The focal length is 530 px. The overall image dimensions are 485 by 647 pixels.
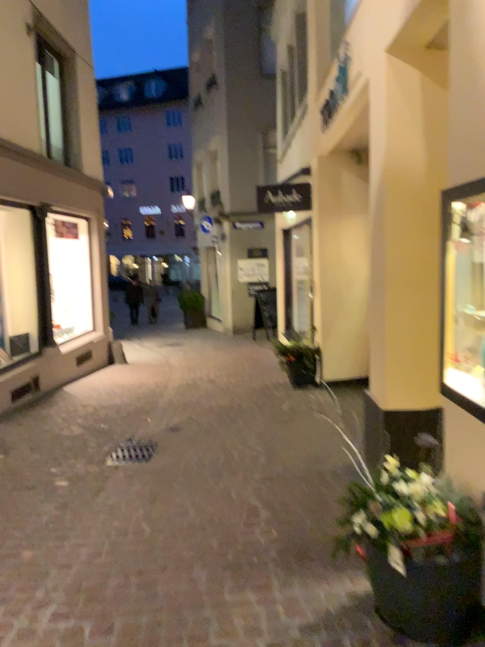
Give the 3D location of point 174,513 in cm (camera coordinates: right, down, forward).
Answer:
(-41, 119, 322)

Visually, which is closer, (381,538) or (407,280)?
(381,538)

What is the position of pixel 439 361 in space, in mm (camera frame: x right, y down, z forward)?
(1020, 232, 2744)

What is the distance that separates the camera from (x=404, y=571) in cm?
205

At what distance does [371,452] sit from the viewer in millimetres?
3516

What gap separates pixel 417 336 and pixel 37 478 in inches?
111

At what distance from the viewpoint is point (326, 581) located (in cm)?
246

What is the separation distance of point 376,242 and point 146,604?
2492 mm

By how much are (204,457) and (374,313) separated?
170 centimetres

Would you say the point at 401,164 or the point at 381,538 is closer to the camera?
the point at 381,538

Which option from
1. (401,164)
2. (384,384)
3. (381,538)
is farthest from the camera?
(384,384)

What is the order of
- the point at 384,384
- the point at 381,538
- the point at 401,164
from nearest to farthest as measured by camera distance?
the point at 381,538 → the point at 401,164 → the point at 384,384

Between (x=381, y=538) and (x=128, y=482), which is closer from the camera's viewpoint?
(x=381, y=538)

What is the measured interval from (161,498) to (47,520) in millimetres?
697

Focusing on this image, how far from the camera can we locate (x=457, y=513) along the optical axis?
2033 mm

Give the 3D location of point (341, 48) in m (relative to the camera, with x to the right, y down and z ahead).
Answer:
(0.77, -2.08, 4.13)

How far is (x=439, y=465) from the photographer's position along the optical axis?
2.55 metres

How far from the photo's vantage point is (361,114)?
3639 mm

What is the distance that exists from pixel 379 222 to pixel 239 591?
2.33m

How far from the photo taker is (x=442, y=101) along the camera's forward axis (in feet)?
10.5

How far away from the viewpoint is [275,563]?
8.61 feet

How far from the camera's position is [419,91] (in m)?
3.24

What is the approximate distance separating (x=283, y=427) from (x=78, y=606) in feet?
8.53
